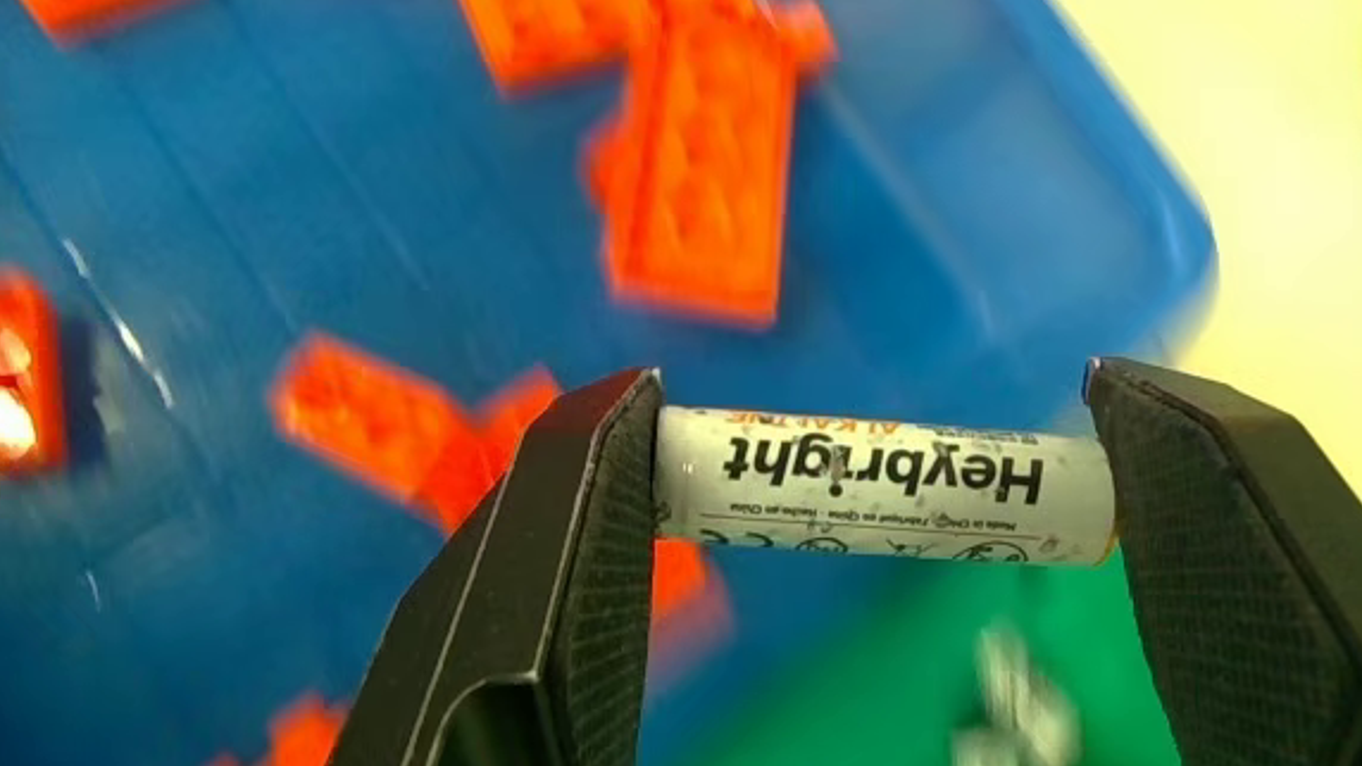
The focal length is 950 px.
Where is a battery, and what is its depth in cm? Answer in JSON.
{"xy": [879, 491], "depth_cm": 9.4}
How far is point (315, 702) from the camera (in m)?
0.155
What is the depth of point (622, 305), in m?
0.186
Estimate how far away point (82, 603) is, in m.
0.151
